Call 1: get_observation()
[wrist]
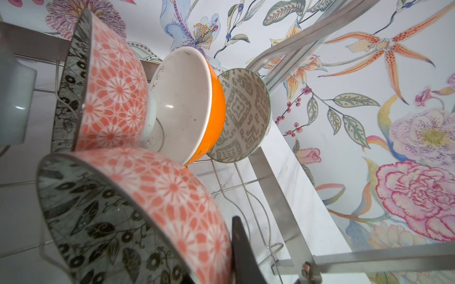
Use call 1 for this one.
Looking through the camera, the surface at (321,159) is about 46.2 cm away.
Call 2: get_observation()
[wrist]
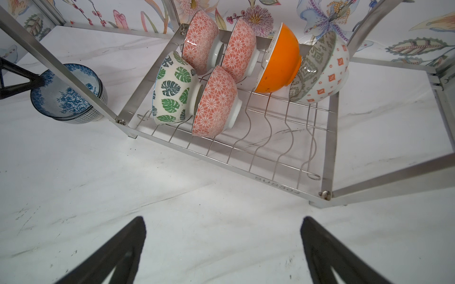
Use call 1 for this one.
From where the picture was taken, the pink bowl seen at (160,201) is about 5.7 cm away.
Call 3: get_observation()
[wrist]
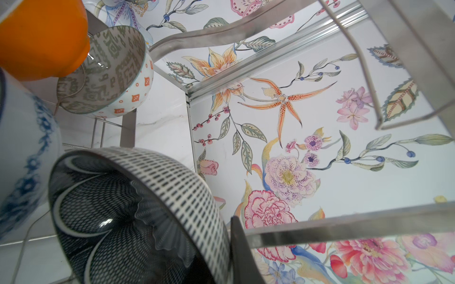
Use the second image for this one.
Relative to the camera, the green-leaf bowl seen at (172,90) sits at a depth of 23.2 cm.
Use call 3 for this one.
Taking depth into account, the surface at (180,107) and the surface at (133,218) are 37.0 cm apart.
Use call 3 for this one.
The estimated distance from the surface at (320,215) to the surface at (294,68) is 36.5 cm.
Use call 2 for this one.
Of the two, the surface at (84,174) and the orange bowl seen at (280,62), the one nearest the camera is the orange bowl seen at (280,62).
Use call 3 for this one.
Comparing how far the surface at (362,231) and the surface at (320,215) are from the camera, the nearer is the surface at (362,231).
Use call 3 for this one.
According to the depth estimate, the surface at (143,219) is 12.2 cm from the camera.
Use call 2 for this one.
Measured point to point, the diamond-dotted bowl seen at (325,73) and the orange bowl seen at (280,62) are 6.6 cm apart.
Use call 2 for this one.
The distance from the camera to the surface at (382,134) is 31.2 cm.
